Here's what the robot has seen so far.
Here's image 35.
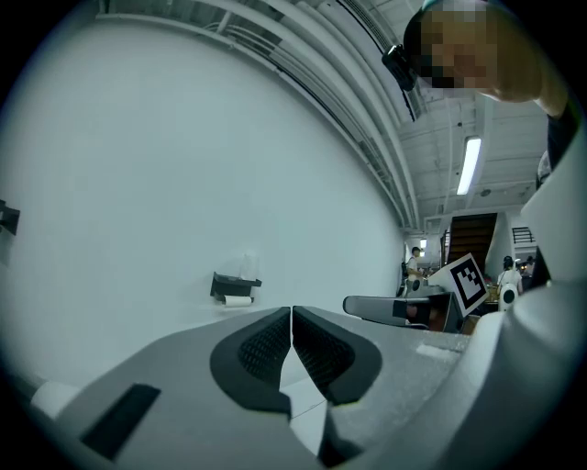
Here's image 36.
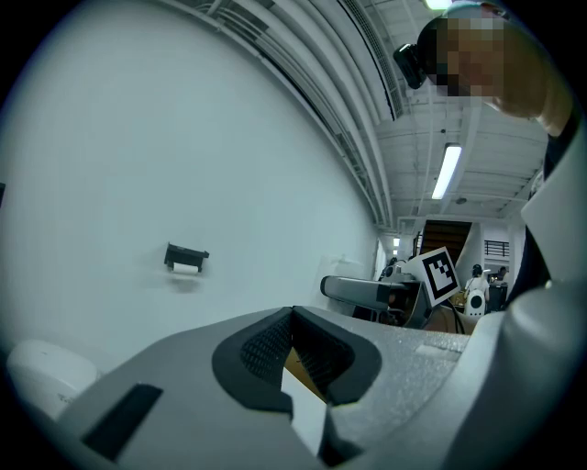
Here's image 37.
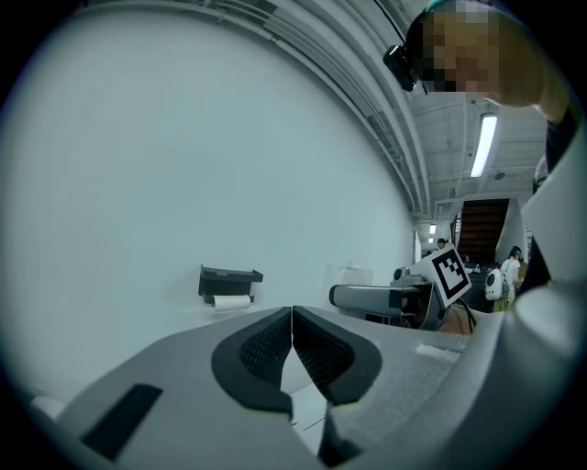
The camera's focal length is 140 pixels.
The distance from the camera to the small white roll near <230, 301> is 0.34 m.
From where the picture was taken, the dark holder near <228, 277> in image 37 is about 0.34 m away.
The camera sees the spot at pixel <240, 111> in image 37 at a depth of 0.45 m.
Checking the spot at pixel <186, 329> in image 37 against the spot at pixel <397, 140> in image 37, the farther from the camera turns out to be the spot at pixel <397, 140> in image 37.
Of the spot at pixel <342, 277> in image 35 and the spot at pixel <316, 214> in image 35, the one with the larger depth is the spot at pixel <342, 277> in image 35.
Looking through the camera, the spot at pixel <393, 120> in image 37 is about 0.97 m away.
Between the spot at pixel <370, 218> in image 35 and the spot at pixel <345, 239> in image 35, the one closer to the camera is the spot at pixel <345, 239> in image 35.
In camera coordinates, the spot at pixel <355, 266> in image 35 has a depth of 1.28 m.
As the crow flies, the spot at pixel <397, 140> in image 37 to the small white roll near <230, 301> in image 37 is 2.23 m.
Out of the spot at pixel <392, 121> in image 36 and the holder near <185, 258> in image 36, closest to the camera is the holder near <185, 258> in image 36.
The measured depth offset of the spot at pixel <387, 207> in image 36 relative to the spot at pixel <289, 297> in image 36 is 1.64 m.
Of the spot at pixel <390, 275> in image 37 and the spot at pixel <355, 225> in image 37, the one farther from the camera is the spot at pixel <390, 275> in image 37.
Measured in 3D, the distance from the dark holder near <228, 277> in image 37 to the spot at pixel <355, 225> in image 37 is 0.90 m.
